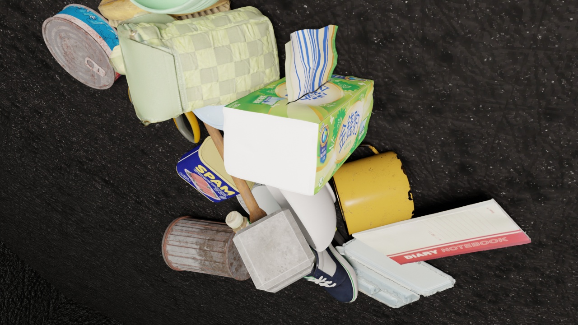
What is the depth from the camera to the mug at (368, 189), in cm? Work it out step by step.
Edges: (360, 145), (382, 225)
Actual size parallel to the image plane ~ 11.6 cm
Size in the image = sqrt((382 - 360)**2 + (225 - 145)**2) = 83 px
Focal length ~ 410 px
Distance from the camera = focal length * actual size / size in the image = 410 * 11.6 / 83 = 57.3 cm
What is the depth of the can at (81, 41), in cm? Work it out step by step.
Edges: (47, 18), (112, 84)
Actual size parallel to the image plane ~ 15.0 cm
Size in the image = sqrt((112 - 47)**2 + (84 - 18)**2) = 93 px
Distance from the camera = focal length * actual size / size in the image = 410 * 15.0 / 93 = 66.1 cm
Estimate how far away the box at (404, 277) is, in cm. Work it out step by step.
Edges: (336, 247), (453, 286)
Actual size parallel to the image plane ~ 23.8 cm
Size in the image = sqrt((453 - 336)**2 + (286 - 247)**2) = 123 px
Distance from the camera = focal length * actual size / size in the image = 410 * 23.8 / 123 = 79.3 cm
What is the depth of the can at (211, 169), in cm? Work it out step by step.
Edges: (192, 148), (220, 201)
Actual size parallel to the image plane ~ 10.6 cm
Size in the image = sqrt((220 - 192)**2 + (201 - 148)**2) = 60 px
Distance from the camera = focal length * actual size / size in the image = 410 * 10.6 / 60 = 72.4 cm
